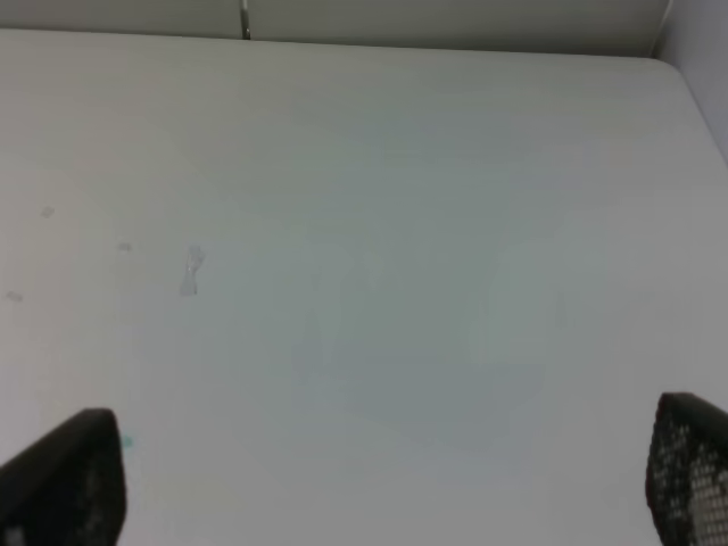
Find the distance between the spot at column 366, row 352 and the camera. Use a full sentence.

The distance between the camera and the spot at column 366, row 352 comes out to 44.0 centimetres.

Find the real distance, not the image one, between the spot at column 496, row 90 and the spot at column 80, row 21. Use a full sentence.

The spot at column 80, row 21 lies at a distance from the spot at column 496, row 90 of about 39.7 centimetres.

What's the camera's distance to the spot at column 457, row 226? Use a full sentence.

The distance between the lens and the spot at column 457, row 226 is 51.7 centimetres.

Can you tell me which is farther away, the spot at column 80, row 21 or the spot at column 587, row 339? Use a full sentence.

Between the spot at column 80, row 21 and the spot at column 587, row 339, the object deeper in the scene is the spot at column 80, row 21.

